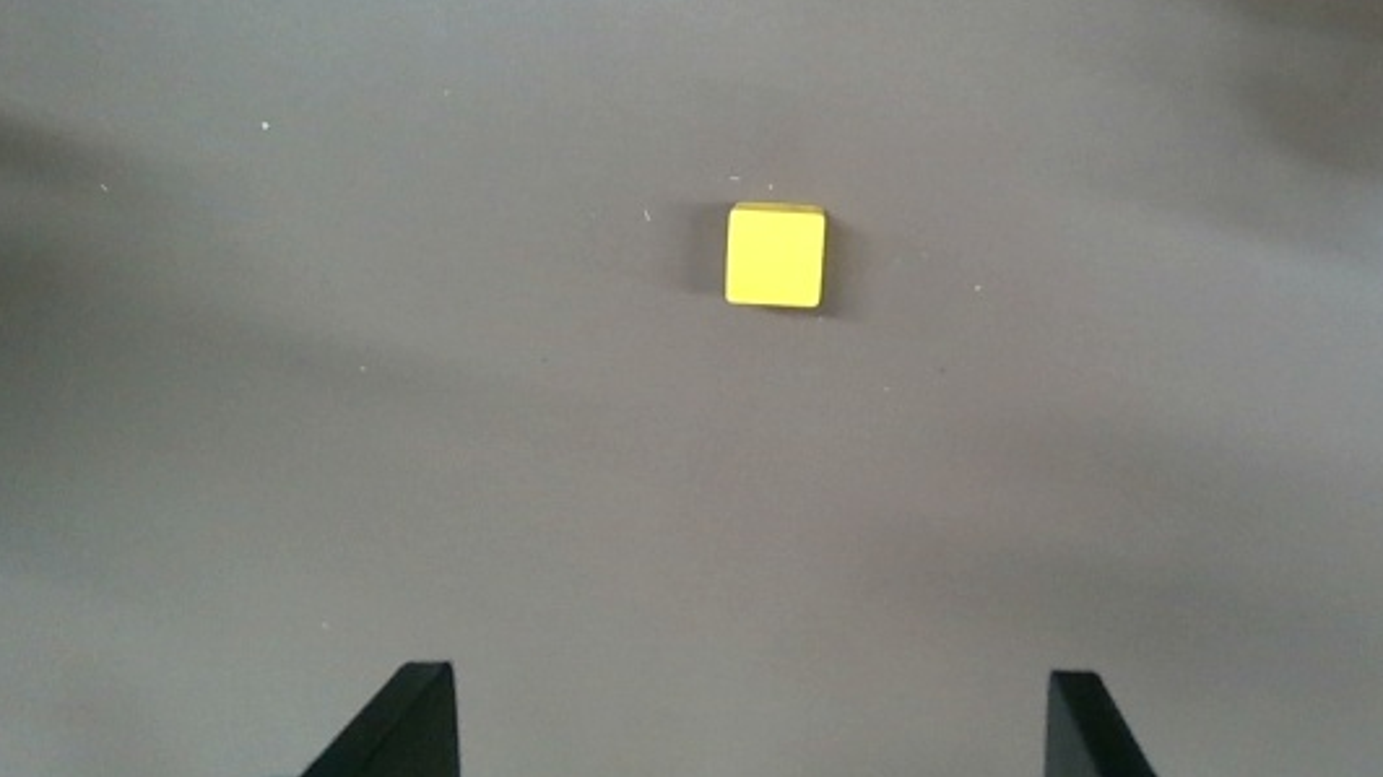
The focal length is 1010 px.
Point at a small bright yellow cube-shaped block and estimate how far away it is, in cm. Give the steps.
Location: (778, 240)
Endpoints: (772, 304), (778, 202)
Size in the image = sqrt((778 - 772)^2 + (304 - 202)^2) = 102 px
Physical size ≈ 5.3 cm
Distance = focal length * physical size / size in the image = 1010 * 5.3 / 102 = 52.5 cm
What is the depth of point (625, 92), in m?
0.554
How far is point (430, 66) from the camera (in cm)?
55.1
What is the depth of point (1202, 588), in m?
0.618
